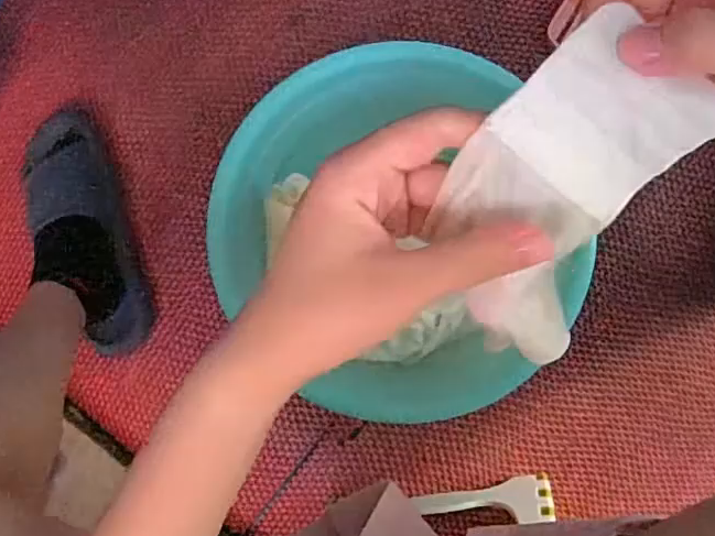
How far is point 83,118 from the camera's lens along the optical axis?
71.6 centimetres

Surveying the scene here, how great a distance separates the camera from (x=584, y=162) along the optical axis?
0.702 feet

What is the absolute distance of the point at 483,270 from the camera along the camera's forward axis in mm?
219

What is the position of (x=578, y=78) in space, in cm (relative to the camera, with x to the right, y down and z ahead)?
(6.6, -6.1, 19.8)

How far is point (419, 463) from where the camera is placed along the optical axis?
704mm

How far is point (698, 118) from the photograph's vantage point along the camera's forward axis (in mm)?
189

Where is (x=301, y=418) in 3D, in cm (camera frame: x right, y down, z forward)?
(-6.1, 16.0, 71.4)

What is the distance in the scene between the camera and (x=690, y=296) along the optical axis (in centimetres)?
65.4

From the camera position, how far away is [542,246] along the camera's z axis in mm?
216

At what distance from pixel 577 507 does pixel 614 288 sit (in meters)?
0.255

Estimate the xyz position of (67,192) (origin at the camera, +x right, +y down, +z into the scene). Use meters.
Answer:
(-0.323, -0.097, 0.711)

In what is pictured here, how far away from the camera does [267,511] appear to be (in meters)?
0.707

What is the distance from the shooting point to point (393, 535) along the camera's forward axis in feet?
1.512
